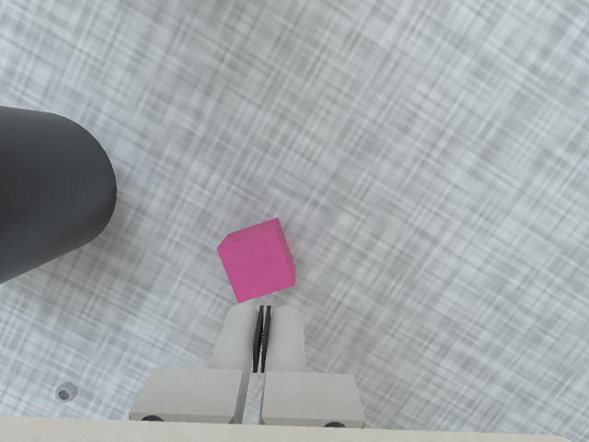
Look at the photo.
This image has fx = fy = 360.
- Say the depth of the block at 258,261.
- 0.17 m
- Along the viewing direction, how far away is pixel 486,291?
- 0.20 m
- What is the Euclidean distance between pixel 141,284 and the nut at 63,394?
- 0.09 m
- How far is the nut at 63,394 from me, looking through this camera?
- 0.21 m
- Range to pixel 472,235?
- 0.19 m
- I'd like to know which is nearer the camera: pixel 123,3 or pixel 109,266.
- pixel 123,3
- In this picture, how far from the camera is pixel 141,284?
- 0.20 m
